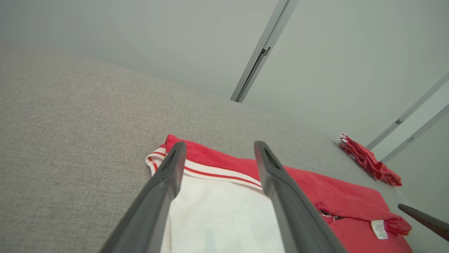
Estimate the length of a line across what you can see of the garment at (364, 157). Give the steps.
Physical span ~ 21.2 cm
Opposite edges: (340, 136), (397, 186)
Apparent span = sqrt((397 - 340)**2 + (186 - 136)**2) = 76 px
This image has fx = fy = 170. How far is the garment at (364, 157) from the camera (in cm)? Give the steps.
Depth = focal length * physical span / apparent span = 170 * 21.2 / 76 = 47.4 cm
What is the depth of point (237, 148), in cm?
29.1
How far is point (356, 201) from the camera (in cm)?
28.8
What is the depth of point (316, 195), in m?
0.262
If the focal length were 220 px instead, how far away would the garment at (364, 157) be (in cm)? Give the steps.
Depth = focal length * physical span / apparent span = 220 * 21.2 / 76 = 61.4 cm
